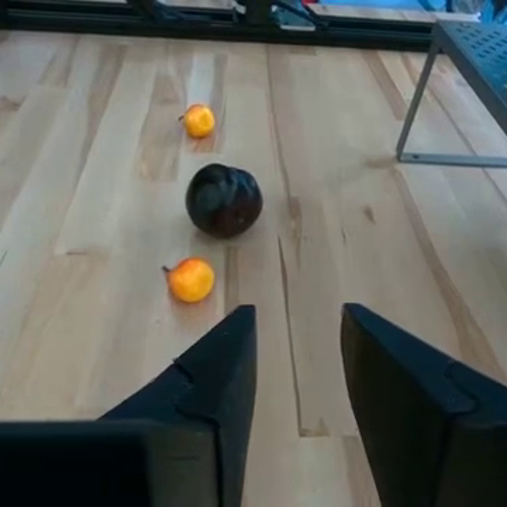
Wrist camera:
What direction, left or right, puts the gripper in line with the dark ball?
(1) left
(2) right
Answer: 1
Tell me how far the end effector's fingertips are from the small orange fruit located at column 190, row 276.
(1) 21 cm
(2) 36 cm
Answer: 1
The dark ball: still ahead of the fingertips after they advance 10 cm in the direction they face?
(1) Yes
(2) No
Answer: 1
